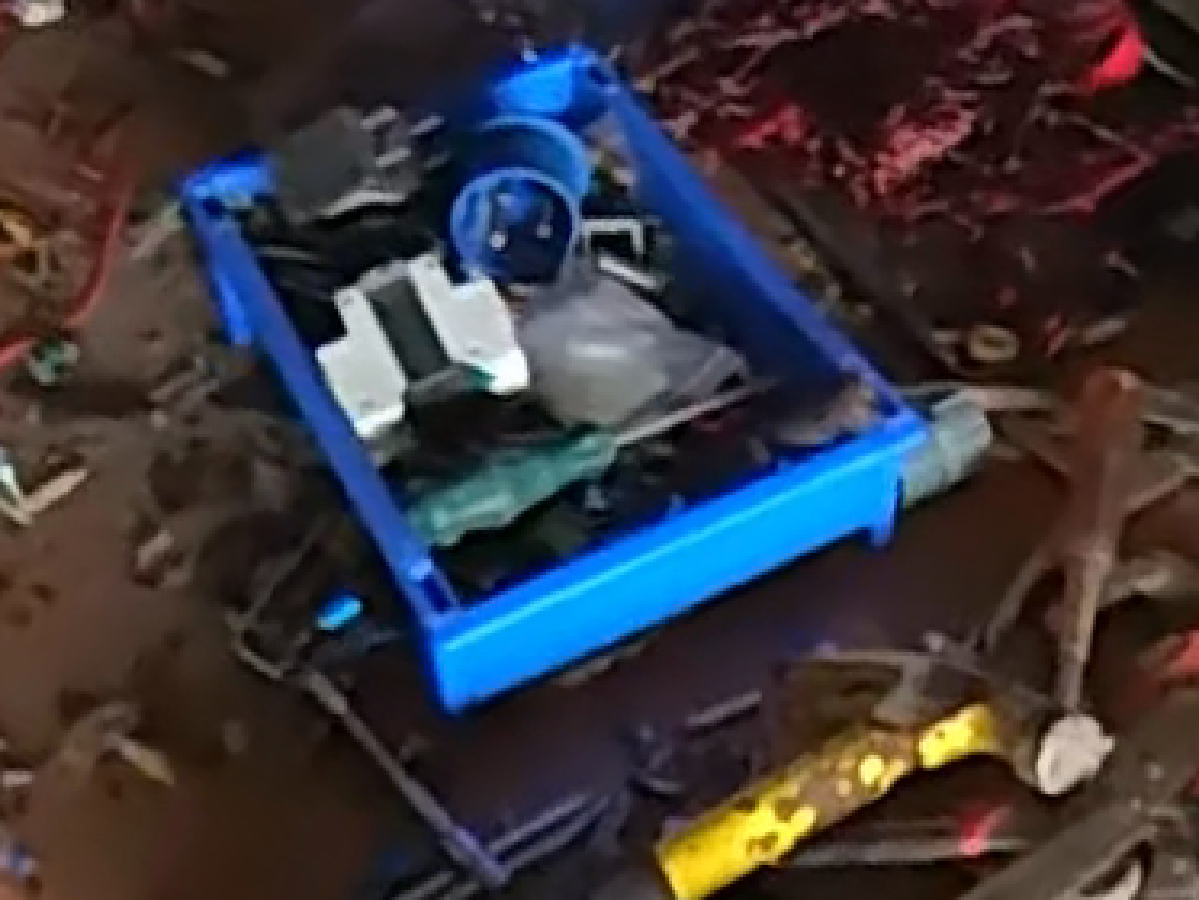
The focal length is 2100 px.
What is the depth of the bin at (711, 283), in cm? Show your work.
Opposite edges: (412, 634), (921, 419)
Real size ≈ 24.4 cm
Apparent size = √((921 - 412)² + (634 - 419)²) = 553 px
Depth = focal length · real size / apparent size = 2100 · 24.4 / 553 = 92.7 cm
